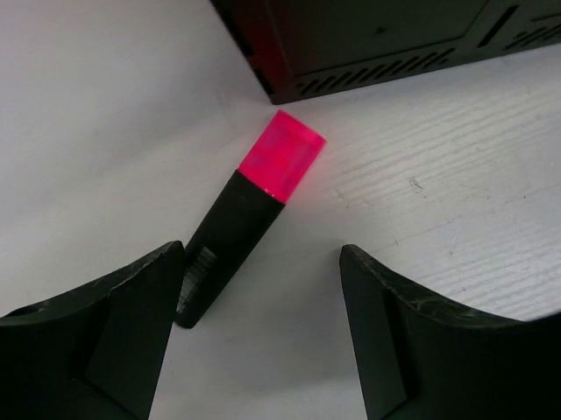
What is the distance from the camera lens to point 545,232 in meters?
0.138

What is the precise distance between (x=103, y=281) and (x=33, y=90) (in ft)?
0.483

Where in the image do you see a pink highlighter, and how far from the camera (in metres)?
[246, 220], 0.147 metres

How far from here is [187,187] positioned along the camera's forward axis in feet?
0.551

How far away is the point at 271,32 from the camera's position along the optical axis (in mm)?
96

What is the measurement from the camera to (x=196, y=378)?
0.544 feet

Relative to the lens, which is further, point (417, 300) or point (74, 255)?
point (74, 255)

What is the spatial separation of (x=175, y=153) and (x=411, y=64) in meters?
0.112

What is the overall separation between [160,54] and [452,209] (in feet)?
0.513

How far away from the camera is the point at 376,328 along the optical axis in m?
0.096

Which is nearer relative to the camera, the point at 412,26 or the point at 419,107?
the point at 412,26

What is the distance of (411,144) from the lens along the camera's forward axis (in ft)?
0.487

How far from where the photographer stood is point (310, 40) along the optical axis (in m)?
0.104

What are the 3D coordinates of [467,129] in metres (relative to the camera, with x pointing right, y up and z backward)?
(0.082, 0.035, -0.144)

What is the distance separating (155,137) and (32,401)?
0.433 ft

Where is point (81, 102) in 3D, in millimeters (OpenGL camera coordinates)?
(-101, 58, -180)

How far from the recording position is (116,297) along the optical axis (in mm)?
88

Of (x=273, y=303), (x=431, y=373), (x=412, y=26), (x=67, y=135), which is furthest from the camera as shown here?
(x=67, y=135)
